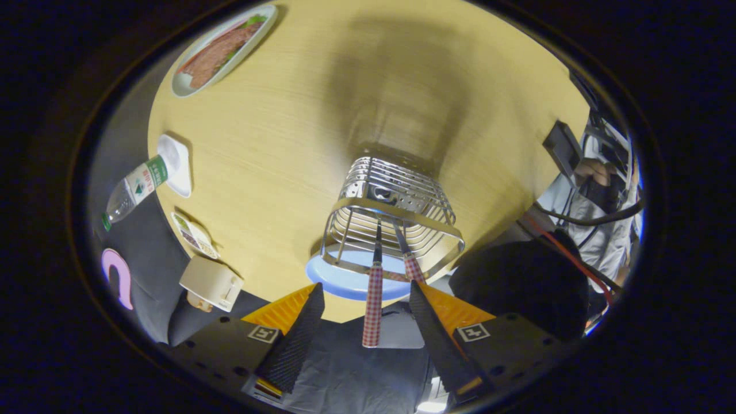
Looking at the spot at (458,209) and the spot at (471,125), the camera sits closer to the spot at (471,125).
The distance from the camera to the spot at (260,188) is 0.242 metres.
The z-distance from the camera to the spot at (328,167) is 0.215 metres.
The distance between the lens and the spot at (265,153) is 0.205 metres.
